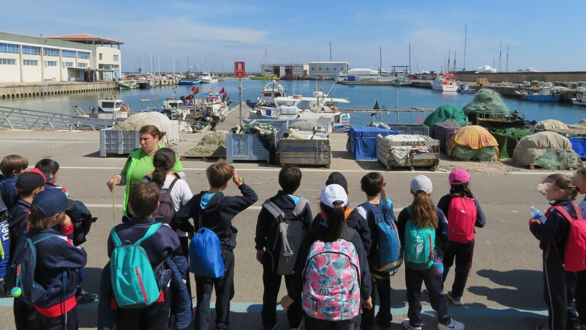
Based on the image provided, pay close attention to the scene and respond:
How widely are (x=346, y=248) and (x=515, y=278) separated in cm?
339

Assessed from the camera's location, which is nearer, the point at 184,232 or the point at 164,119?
the point at 184,232

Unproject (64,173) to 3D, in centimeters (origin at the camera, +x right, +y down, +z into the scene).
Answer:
(-566, 22, 1165)

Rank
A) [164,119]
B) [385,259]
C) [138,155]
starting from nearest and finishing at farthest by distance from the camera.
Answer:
[385,259] → [138,155] → [164,119]

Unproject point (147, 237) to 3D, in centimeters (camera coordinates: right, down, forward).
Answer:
(-104, 52, 337)

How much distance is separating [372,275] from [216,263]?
55.6 inches

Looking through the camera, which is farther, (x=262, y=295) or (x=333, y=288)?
(x=262, y=295)

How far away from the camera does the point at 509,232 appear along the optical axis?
291 inches

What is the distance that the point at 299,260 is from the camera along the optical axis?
3434mm

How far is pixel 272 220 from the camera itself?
159 inches

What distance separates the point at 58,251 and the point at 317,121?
25.2 meters

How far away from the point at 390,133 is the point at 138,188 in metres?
11.9

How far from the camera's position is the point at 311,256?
129 inches

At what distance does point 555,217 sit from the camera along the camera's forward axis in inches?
157

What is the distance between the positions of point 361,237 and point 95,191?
777 cm

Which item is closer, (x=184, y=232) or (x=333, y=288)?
(x=333, y=288)

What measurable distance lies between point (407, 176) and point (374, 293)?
8.26 m

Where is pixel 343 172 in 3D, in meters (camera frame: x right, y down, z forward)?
(1.33, 0.20, 12.34)

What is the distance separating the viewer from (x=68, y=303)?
3.52 m

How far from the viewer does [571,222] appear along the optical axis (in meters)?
3.95

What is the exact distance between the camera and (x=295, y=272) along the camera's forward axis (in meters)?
3.46

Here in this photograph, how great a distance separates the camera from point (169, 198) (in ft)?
14.2

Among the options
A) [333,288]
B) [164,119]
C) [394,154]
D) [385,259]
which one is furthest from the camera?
[164,119]
